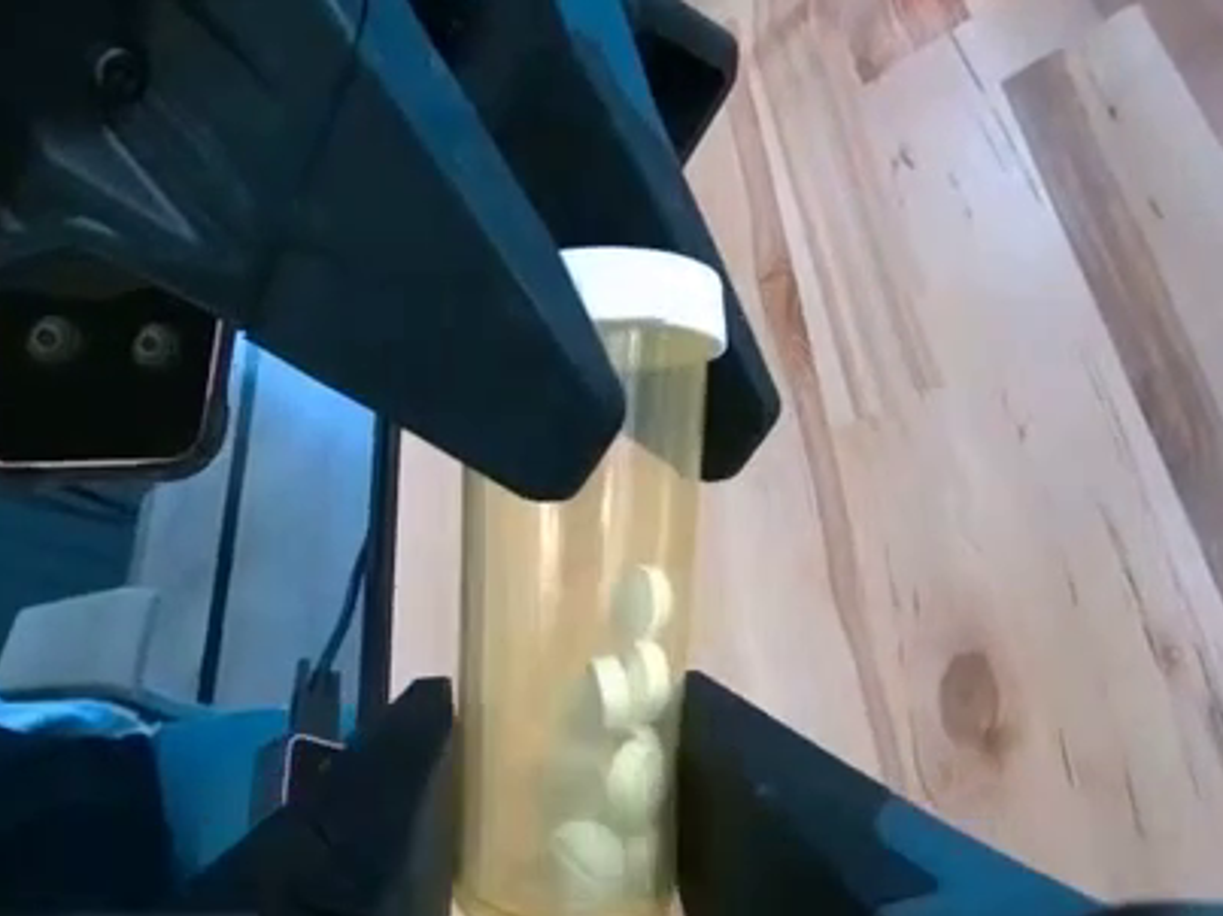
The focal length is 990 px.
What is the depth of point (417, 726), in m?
0.090
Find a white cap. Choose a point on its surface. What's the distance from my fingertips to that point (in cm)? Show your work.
Where the fingertips would meet: pixel (566, 714), depth ~ 10.9 cm
White cap: pixel (644, 286), depth ~ 9.4 cm
Ahead = object depth - fingertip depth = 9.4 - 10.9 = -1.5 cm
Right of the fingertips ~ 0.6 cm
Down from the fingertips ~ -4.3 cm
Straight-line distance = sqrt(ahead**2 + right**2 + down**2) = sqrt((-1.5)**2 + 0.6**2 + (-4.3)**2) = 4.6 cm
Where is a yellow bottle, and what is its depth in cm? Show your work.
Position in the image: (578, 565)
Edge pixels: (465, 583), (688, 604)
Apparent size = sqrt((688 - 465)**2 + (604 - 583)**2) = 224 px
True size ~ 2.2 cm
Depth = focal length * true size / apparent size = 990 * 2.2 / 224 = 9.7 cm
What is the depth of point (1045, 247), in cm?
31.9
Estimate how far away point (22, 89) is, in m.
0.109
